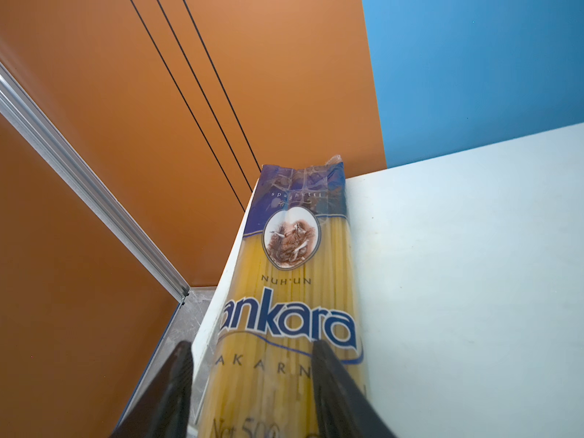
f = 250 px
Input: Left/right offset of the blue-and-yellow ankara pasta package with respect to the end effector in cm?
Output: right: 2 cm
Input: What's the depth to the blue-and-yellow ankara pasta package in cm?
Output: 13 cm
